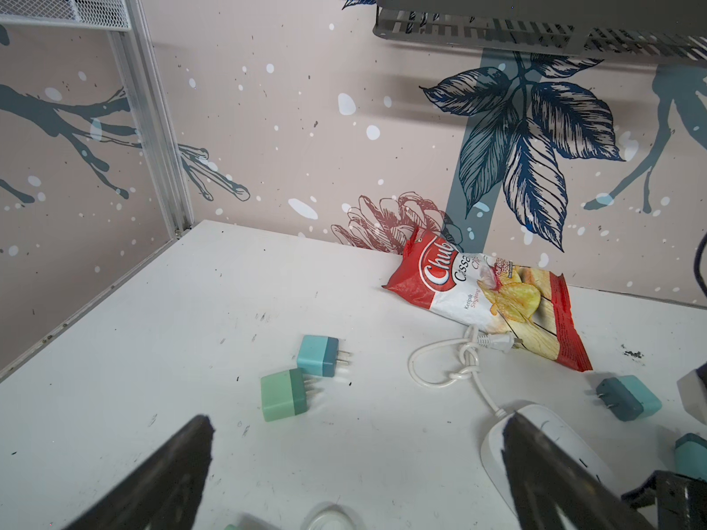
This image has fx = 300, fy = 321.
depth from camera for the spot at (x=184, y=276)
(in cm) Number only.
49.5

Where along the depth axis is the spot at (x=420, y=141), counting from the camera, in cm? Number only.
50.6

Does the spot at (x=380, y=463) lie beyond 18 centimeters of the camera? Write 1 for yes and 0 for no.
1

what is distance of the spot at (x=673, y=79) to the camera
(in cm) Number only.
40.4

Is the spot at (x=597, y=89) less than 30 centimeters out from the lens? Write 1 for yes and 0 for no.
0

